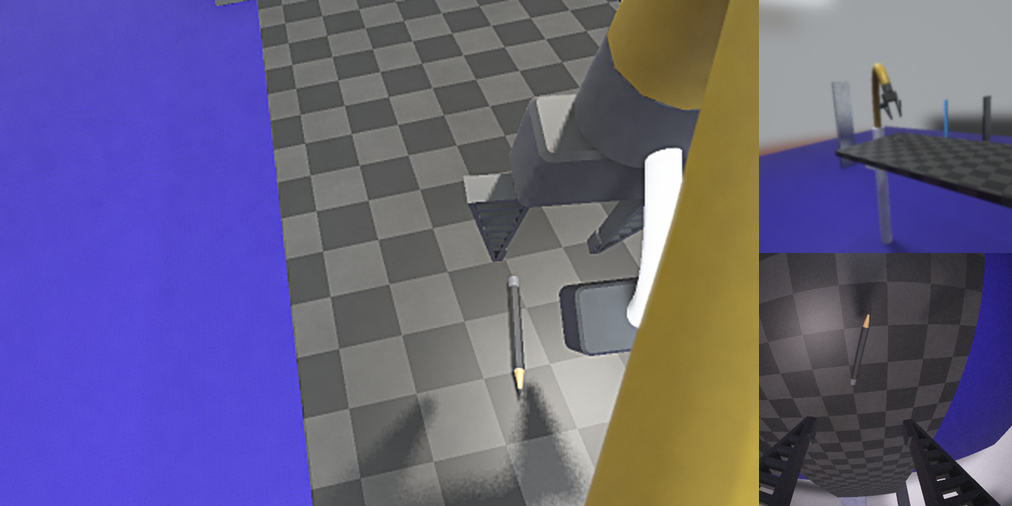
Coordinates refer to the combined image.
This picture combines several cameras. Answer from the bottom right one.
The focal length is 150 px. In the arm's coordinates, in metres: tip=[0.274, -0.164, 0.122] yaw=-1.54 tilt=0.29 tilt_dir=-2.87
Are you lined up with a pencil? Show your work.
Pencil: at (860, 349)
Where the gripper would land: (855, 343)
Offset right in the image ≈ 0.006 m
Offset up in the image ≈ -0.004 m
Image right, in the arm's axes = (cos(yaw), sin(yaw)) = (cos(-1.54), sin(-1.54)) = (0.031, -1.000)
Image up, in the arm's axes = (-sin(yaw), cos(yaw)) = (1.000, 0.031)
Move = offset right × image right + offset up × image up = 0.006 × (0.031, -1.000) + (-0.004) × (1.000, 0.031) = (-0.004, -0.006) m
New position = tip + move = (0.274, -0.164) + (-0.004, -0.006) = (0.270, -0.170) m
Length of the move = √((-0.004)² + (-0.006)²) = 0.007 m
Lined up (within 0.02 m)? 0.007 < 0.02, so yes
